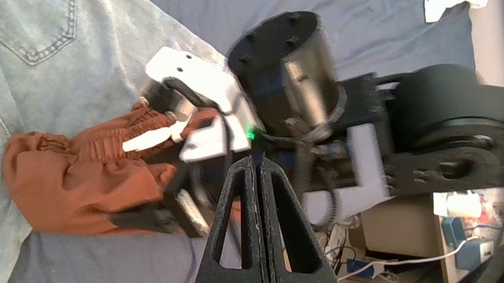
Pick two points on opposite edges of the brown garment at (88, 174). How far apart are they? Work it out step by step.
True size ≈ 12.3 cm
Endpoints: (86, 129), (91, 233)
Size in pixels = √((91 − 86)² + (233 − 129)²) = 104 px
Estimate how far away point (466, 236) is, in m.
1.213
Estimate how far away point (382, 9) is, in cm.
94.4
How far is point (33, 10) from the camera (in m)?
0.390
